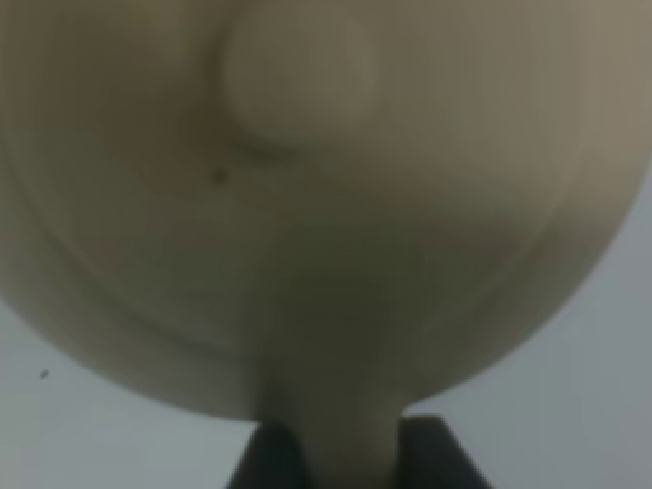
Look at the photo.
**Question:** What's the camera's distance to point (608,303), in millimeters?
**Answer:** About 464 millimeters from the camera.

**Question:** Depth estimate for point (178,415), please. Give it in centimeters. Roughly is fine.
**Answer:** Somewhere near 39 centimeters.

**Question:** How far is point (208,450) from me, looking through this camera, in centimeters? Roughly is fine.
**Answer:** Estimated at 43 centimeters.

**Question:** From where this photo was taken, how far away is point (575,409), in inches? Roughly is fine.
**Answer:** Estimated at 19 inches.

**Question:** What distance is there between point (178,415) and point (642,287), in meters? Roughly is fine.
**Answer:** I'd say 0.22 meters.

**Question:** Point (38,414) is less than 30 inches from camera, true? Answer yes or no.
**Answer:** Yes

